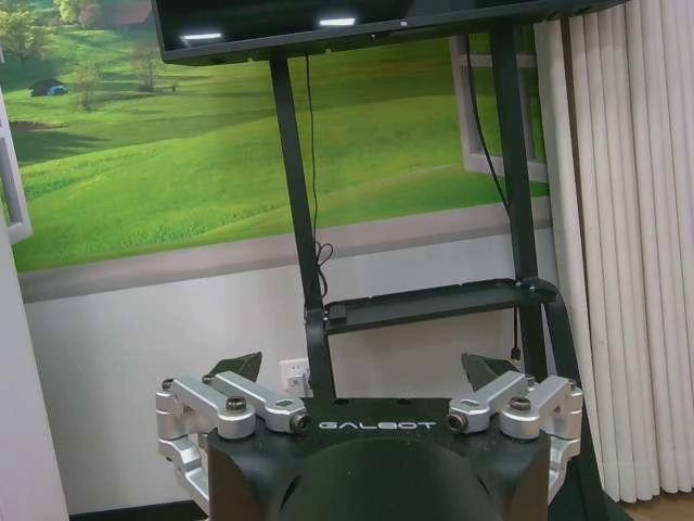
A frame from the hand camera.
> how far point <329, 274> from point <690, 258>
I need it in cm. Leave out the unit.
86.4
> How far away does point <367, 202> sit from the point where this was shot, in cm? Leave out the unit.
112.7
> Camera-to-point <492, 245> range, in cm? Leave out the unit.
113.6
